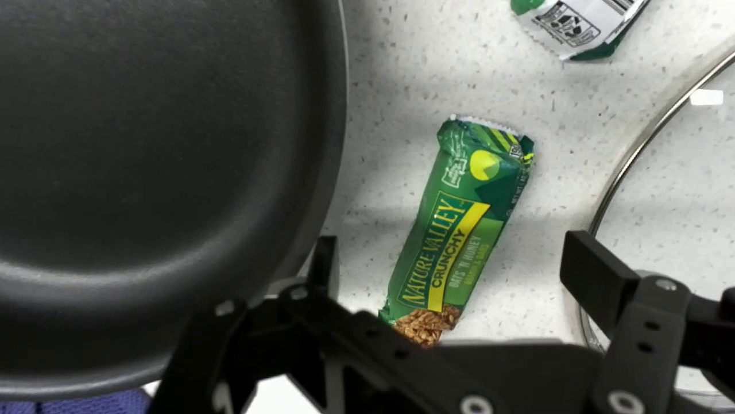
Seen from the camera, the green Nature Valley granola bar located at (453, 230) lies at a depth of 0.197 m.
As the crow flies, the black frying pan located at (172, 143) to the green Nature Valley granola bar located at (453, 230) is 0.137 m.
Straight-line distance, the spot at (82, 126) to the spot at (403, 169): 0.149 m.
